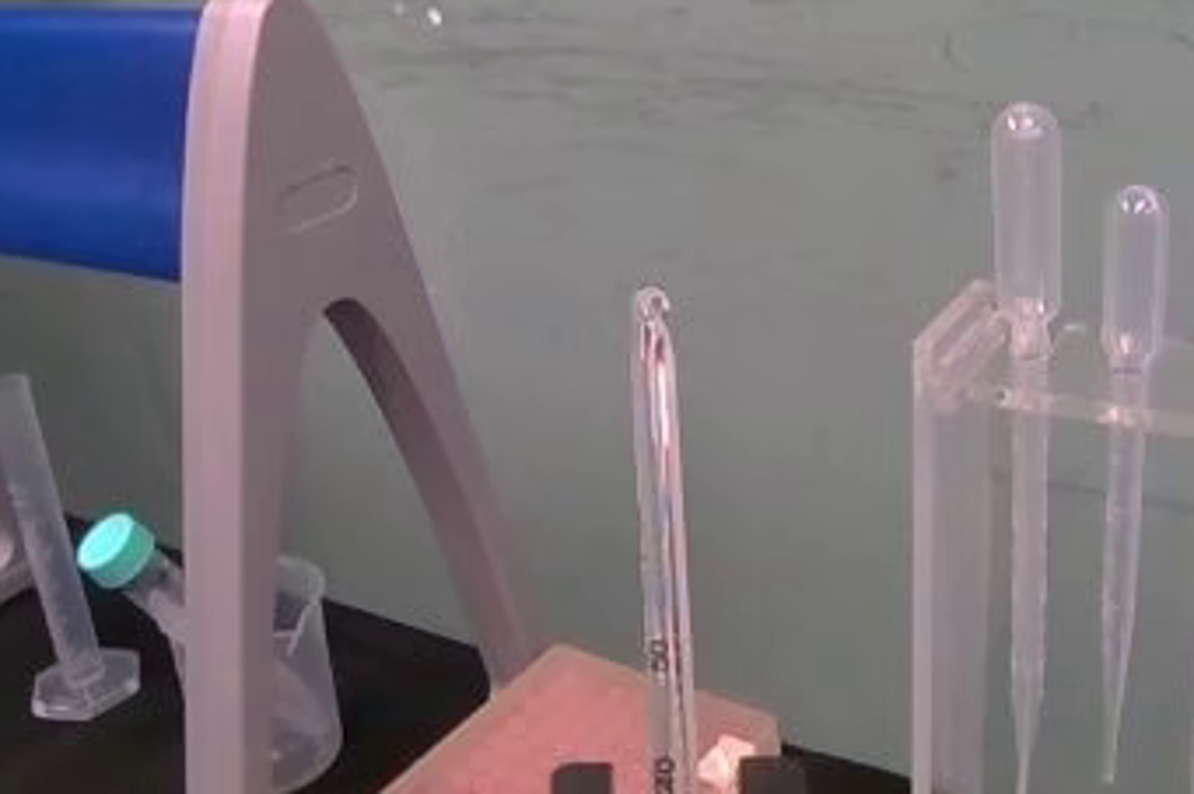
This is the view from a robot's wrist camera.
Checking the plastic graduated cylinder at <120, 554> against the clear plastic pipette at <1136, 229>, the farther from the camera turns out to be the plastic graduated cylinder.
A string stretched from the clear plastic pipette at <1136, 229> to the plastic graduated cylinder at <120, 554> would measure 12.0 in.
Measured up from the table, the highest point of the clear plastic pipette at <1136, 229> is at 8.7 in.
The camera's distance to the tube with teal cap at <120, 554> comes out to 16.6 in.
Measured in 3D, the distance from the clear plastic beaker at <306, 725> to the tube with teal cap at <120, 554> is 3.8 in.
